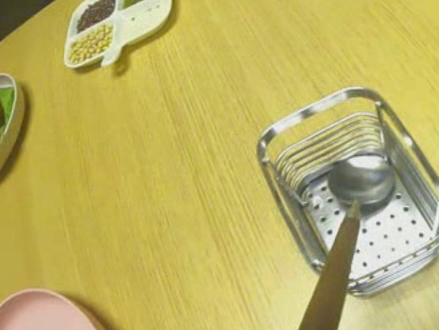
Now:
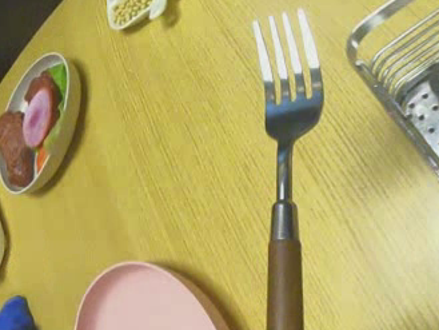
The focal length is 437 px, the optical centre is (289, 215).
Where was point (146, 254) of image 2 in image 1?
[56, 285]
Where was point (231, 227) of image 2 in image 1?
[137, 275]
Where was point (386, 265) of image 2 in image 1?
[265, 326]
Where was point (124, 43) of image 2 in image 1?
[73, 82]
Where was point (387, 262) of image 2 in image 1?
[266, 324]
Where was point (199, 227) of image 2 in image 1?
[107, 270]
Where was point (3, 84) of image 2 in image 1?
out of view
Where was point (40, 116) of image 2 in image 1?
out of view
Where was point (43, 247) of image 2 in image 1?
out of view
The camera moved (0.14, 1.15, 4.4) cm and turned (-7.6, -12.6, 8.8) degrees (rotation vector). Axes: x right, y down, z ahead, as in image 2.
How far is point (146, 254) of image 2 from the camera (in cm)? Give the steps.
Same point in image 1: (56, 285)
Lens distortion: too large to triangulate
Estimated depth ≈ 36.5 cm
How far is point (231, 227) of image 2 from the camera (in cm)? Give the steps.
Same point in image 1: (137, 275)
Lens distortion: too large to triangulate
Estimated depth ≈ 32.2 cm
